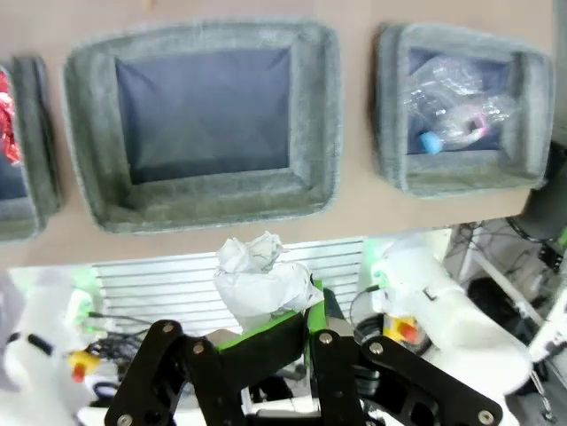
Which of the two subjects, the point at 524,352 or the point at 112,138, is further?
the point at 524,352

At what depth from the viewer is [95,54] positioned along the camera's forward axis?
0.280 meters

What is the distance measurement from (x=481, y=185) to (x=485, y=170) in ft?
0.223

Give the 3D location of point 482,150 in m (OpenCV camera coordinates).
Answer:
(0.331, -0.114, 0.467)

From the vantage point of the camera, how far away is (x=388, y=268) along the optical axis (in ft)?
2.258

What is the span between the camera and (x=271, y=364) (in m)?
0.121

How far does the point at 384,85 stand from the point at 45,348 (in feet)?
2.259

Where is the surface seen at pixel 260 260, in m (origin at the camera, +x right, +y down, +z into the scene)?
(-0.011, 0.018, 0.134)

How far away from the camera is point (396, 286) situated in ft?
2.162

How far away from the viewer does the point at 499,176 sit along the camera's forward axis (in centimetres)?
44.2

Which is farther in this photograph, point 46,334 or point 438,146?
point 46,334

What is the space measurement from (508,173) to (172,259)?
64.7 cm

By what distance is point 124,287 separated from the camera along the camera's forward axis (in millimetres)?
627

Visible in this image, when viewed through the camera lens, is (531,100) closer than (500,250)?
Yes

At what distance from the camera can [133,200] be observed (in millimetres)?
382

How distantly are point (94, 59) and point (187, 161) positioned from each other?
173 millimetres

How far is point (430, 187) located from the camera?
402 mm

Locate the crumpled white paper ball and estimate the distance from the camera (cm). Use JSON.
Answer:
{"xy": [261, 277], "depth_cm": 12.6}
